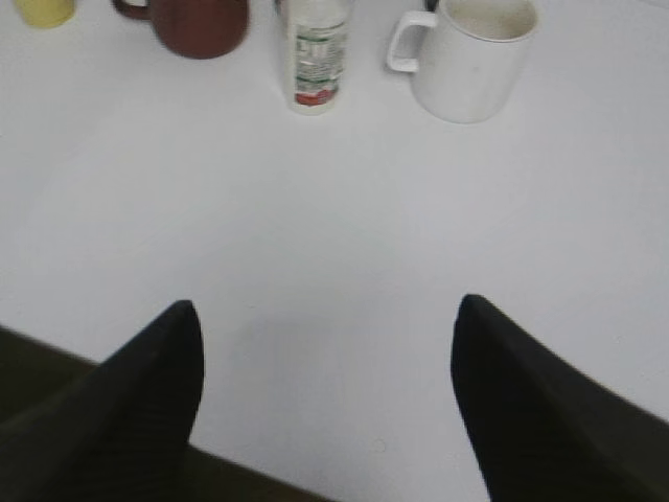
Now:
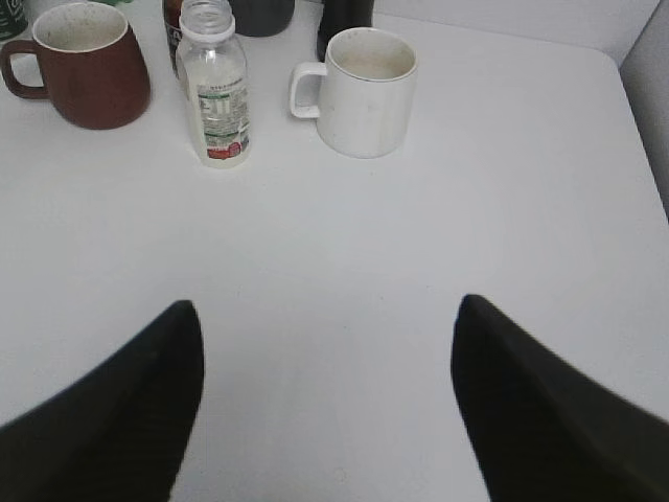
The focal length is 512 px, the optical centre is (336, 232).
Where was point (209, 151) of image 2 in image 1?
[297, 95]
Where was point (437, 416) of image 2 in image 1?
hidden
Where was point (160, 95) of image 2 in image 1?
[257, 30]
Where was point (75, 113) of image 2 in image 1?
[173, 39]
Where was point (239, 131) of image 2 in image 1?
[331, 78]
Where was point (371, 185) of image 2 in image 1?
[461, 154]
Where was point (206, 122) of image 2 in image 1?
[299, 65]
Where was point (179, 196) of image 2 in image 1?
[262, 137]
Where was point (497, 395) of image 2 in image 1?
on the gripper
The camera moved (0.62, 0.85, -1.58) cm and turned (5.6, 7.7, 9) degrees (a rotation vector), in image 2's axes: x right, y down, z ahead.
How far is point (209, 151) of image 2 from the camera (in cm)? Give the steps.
In image 1: (297, 95)
Lens distortion: small
Without the rotation = (297, 95) rotated by (-5.6, -7.7, -9) degrees = (211, 158)
Parallax in y = 158 − 151 = 7 px, too small to triangulate
Estimated depth ≈ 43.2 cm
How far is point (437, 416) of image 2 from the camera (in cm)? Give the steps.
In image 1: hidden, so can't triangulate
Estimated depth ≈ 34.3 cm
